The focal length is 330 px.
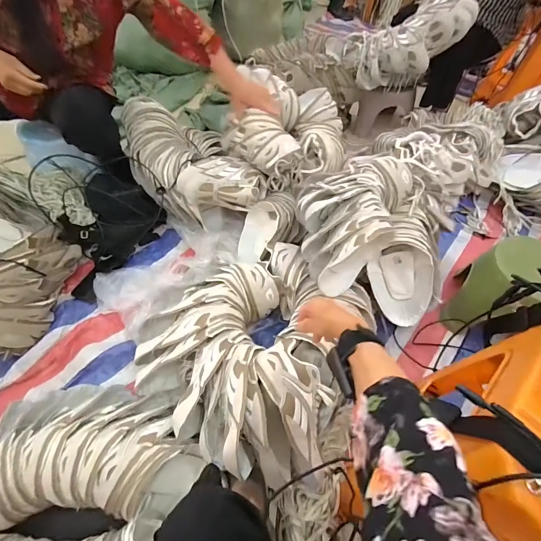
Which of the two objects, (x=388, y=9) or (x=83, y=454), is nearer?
(x=83, y=454)

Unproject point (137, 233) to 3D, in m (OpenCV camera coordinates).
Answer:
(-0.392, -0.111, 0.960)

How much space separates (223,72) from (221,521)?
103.3cm

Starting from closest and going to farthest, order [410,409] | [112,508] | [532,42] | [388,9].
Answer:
[410,409] → [112,508] → [532,42] → [388,9]

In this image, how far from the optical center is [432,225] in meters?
0.91

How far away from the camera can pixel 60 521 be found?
584 mm

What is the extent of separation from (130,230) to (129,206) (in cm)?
6.8

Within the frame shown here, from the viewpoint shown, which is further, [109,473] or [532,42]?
[532,42]

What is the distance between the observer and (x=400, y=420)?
276 millimetres

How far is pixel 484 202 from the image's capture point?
126.1 cm

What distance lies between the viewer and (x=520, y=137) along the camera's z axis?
120.3cm

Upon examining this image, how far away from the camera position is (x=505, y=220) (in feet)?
3.87

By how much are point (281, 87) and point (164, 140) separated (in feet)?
1.31

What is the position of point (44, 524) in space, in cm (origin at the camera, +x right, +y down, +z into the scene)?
(-40.0, 44.9, 57.5)

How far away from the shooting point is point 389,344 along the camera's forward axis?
0.90 metres

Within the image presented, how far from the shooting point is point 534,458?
0.34 m

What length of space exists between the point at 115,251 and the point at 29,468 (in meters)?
0.55

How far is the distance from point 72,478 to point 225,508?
0.38m

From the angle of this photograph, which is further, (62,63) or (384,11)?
(384,11)

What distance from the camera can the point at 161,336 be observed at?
2.429 ft

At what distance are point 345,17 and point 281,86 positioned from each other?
1.73 meters

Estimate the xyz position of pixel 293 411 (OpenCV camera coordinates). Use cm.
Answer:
(4.2, 26.0, 59.9)

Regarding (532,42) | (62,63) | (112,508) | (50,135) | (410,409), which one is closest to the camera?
(410,409)
